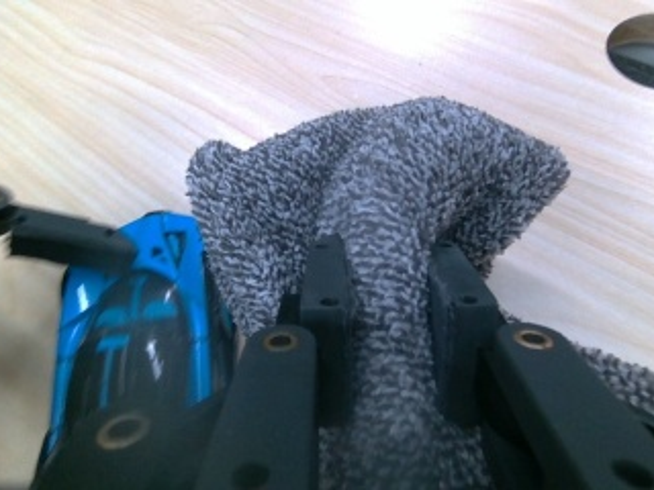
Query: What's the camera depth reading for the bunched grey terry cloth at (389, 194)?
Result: 0.083 meters
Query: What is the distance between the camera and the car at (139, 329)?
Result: 0.162 meters
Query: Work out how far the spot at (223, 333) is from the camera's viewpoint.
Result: 0.165 meters
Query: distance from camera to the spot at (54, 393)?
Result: 0.163 meters
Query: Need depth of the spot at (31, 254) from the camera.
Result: 0.160 meters
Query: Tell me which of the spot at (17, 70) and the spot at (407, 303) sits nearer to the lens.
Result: The spot at (407, 303)
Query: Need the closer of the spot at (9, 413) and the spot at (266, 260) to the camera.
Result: The spot at (266, 260)
